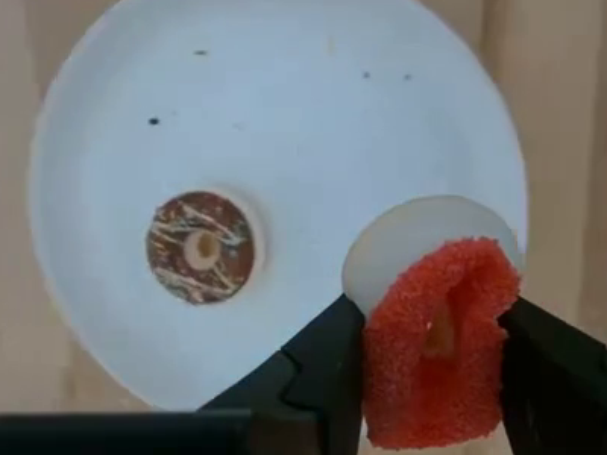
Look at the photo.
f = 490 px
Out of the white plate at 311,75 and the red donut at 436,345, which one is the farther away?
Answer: white plate
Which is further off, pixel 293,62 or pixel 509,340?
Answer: pixel 293,62
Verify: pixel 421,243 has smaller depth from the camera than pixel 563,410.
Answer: No
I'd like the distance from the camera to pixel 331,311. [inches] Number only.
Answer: 3.7
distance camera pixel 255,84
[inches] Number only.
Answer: 8.0
